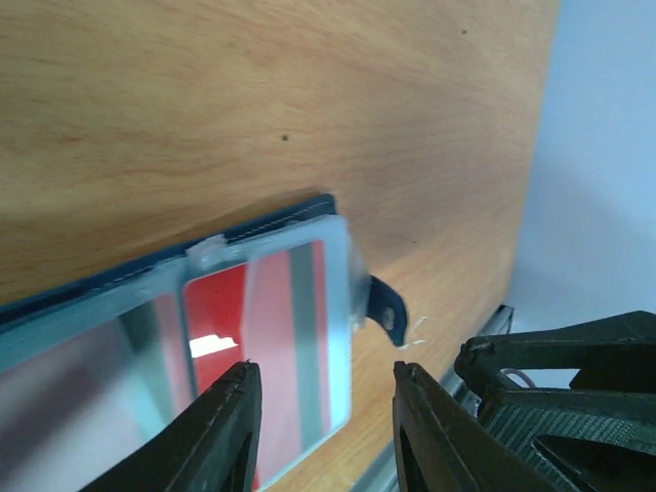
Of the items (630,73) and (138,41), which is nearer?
(138,41)

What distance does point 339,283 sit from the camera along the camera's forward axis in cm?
15.6

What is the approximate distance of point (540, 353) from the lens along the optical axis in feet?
0.446

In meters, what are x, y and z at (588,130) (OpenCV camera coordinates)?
(0.360, -0.153, 0.541)

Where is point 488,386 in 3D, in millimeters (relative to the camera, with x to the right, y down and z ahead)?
(56, 50, 137)

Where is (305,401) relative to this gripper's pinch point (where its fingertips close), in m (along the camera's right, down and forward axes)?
(-0.008, 0.027, 0.059)

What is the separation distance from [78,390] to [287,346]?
6.7cm

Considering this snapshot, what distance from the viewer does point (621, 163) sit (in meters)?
0.530

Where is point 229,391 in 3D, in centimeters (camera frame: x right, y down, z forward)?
(-1.8, 2.8, 7.6)

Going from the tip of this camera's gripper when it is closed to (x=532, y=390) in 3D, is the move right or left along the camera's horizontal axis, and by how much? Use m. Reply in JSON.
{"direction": "right", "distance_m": 0.059}

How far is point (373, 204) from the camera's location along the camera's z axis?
0.664ft

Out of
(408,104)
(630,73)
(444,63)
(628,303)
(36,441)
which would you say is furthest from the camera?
(628,303)

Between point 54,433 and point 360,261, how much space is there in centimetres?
14.3

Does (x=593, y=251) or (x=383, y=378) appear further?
(x=593, y=251)

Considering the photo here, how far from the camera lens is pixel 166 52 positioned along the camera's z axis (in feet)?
0.327

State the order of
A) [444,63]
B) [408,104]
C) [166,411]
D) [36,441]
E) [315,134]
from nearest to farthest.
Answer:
[36,441] < [166,411] < [315,134] < [408,104] < [444,63]

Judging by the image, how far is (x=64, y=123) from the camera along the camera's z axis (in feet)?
0.277

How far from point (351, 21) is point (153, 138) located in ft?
0.329

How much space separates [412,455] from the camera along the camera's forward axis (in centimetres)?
7.5

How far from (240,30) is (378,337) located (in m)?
0.182

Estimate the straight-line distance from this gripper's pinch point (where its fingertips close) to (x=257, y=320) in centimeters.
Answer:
4.0

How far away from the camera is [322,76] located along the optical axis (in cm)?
15.0

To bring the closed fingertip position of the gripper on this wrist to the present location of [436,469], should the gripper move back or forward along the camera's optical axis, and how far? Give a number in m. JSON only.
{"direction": "back", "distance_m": 0.038}

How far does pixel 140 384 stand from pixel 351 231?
11.5 cm

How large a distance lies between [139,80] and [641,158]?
62.6cm

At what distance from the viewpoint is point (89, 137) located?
8.9 cm

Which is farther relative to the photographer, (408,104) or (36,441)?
(408,104)
